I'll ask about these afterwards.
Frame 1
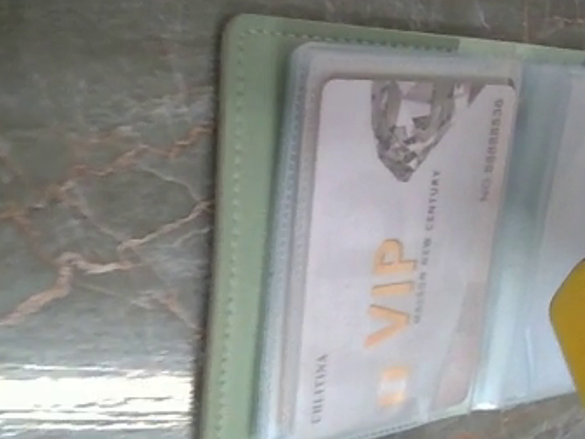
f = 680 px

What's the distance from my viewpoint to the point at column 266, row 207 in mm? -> roughly 149 mm
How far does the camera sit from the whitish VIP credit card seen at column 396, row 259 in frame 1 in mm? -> roughly 161 mm
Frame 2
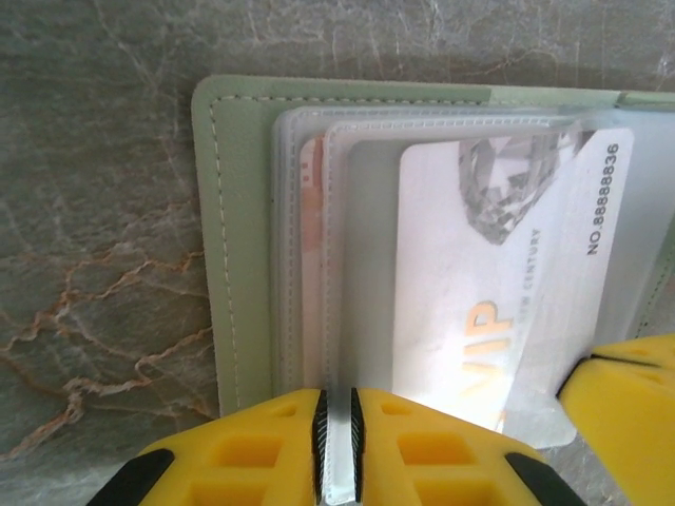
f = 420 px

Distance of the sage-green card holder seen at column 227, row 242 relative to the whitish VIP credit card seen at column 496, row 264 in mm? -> roughly 57 mm
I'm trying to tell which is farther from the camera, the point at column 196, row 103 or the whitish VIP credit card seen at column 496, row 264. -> the whitish VIP credit card seen at column 496, row 264
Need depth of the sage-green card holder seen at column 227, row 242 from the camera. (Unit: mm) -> roughly 79 mm
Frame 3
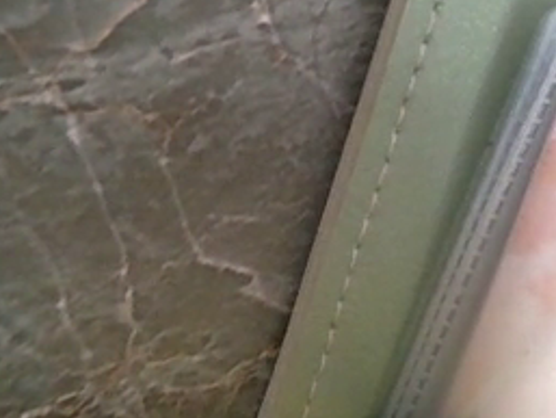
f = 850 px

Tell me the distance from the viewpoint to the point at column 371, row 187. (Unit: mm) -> roughly 83 mm
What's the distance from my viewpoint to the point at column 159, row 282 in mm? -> roughly 82 mm
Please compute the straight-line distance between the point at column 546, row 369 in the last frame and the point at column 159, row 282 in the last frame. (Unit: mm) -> roughly 43 mm
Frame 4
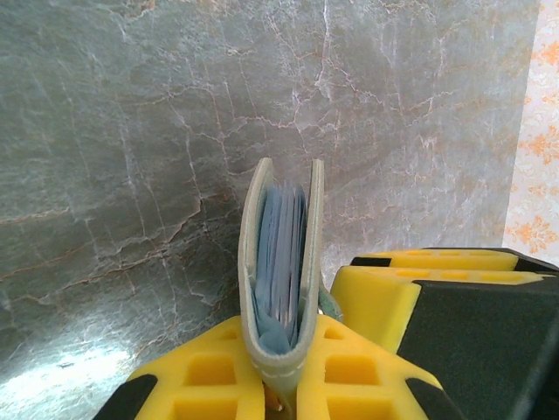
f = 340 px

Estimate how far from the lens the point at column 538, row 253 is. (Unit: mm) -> roughly 525 mm
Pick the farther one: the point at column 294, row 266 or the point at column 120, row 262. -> the point at column 120, row 262
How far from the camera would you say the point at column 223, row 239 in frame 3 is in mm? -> roughly 82 mm
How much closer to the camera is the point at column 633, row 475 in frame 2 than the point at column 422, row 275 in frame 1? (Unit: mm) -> 75 mm
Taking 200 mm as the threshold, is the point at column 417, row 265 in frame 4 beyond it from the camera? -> no
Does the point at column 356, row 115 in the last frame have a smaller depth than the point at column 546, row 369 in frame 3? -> no
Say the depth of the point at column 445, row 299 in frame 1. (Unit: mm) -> roughly 172 mm
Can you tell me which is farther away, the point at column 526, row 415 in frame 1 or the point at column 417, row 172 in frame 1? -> the point at column 526, row 415 in frame 1
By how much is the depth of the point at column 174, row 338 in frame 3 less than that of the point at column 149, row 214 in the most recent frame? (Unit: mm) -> 24 mm
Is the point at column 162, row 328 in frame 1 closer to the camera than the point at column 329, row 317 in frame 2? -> no
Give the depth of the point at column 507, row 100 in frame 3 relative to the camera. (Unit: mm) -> roughly 83 mm
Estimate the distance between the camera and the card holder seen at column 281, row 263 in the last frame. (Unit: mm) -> roughly 81 mm
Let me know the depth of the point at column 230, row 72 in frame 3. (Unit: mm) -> roughly 76 mm
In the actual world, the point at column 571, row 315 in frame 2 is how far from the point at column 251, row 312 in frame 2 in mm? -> roughly 77 mm
